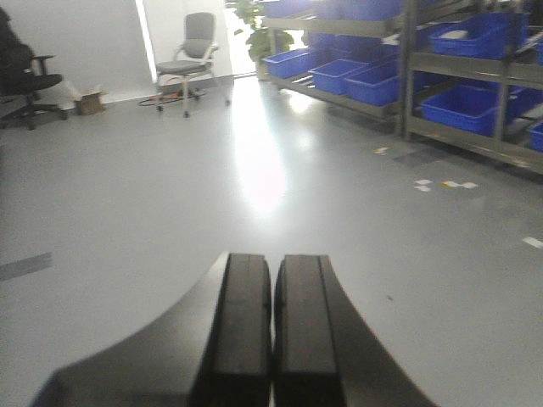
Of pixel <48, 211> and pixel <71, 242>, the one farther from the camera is pixel <48, 211>.
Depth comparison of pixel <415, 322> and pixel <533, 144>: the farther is pixel <533, 144>.
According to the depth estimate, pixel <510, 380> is 1.11 m from the camera.
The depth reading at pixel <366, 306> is 1.42 m.
